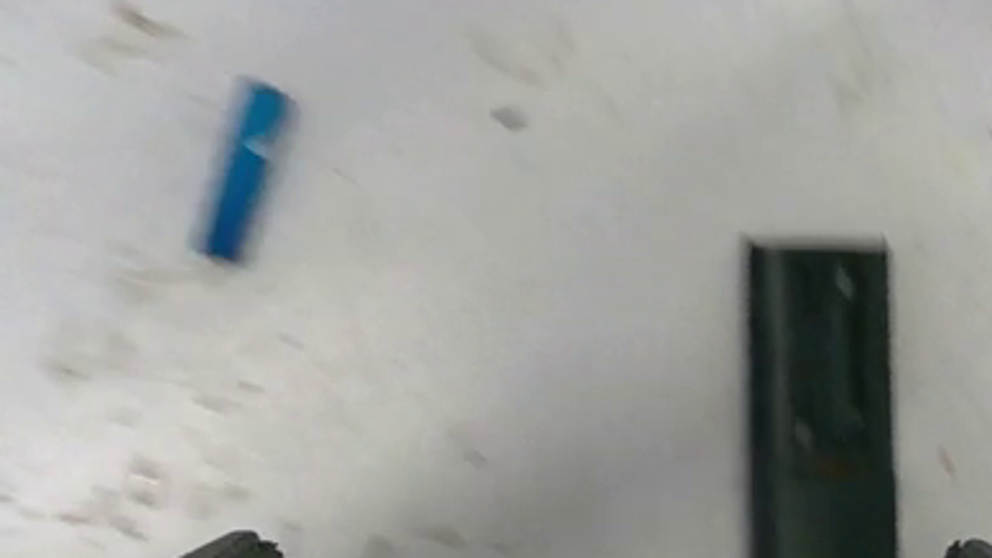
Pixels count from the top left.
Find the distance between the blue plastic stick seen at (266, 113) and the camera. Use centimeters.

26

